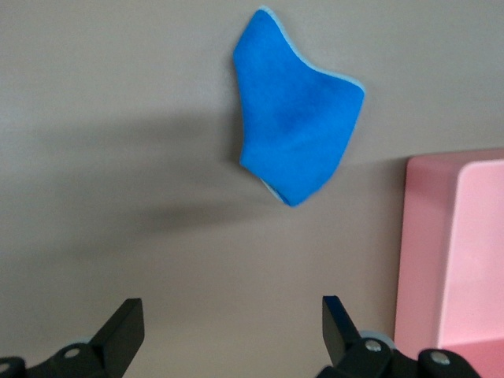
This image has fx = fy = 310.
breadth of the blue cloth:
14.2 cm
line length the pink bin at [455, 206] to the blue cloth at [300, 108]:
18.1 cm
